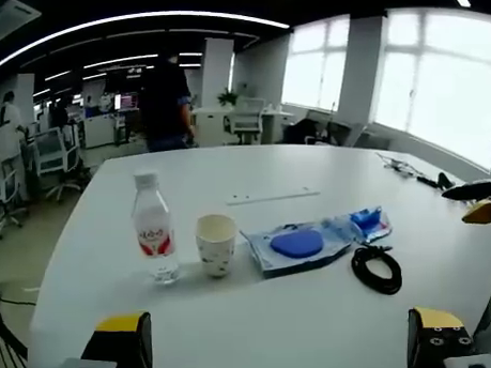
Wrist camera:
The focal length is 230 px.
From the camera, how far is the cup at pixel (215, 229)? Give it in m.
0.360 m

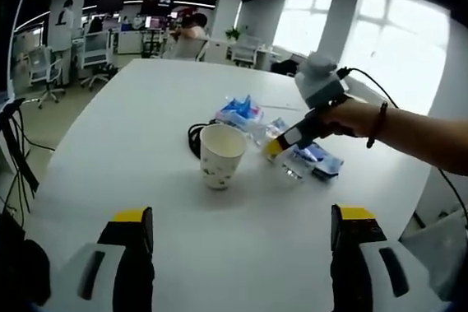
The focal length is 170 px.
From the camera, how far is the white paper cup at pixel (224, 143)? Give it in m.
0.260 m

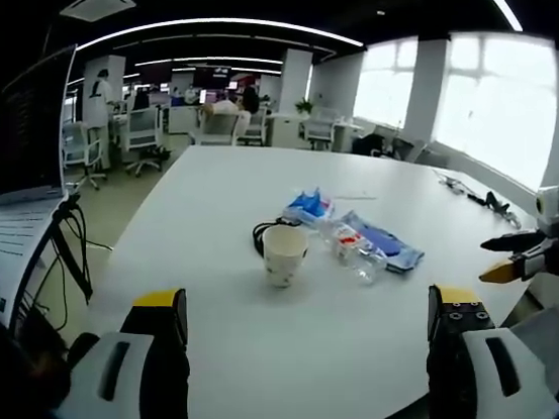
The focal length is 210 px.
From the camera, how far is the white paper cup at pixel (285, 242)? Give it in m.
0.326 m

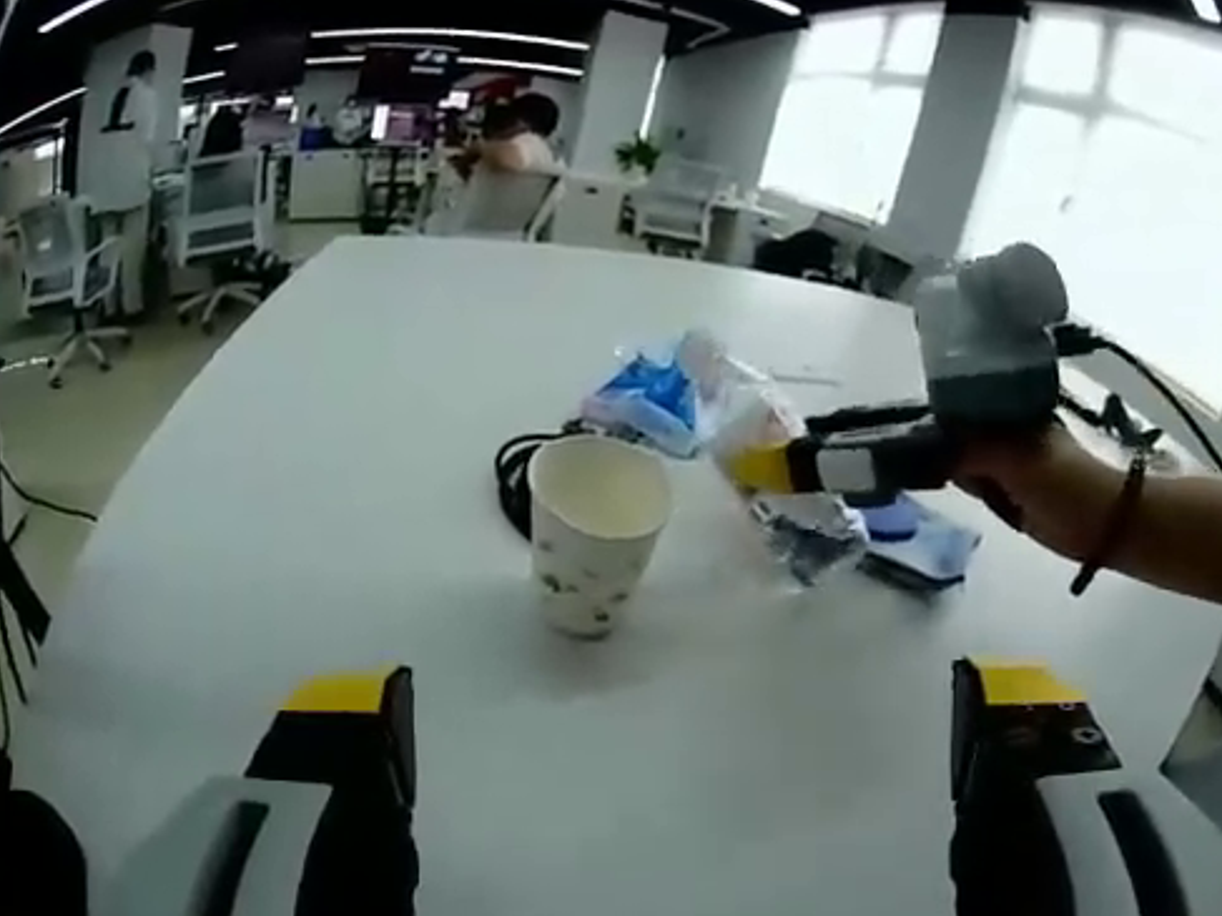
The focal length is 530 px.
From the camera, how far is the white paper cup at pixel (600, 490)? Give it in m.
0.253 m

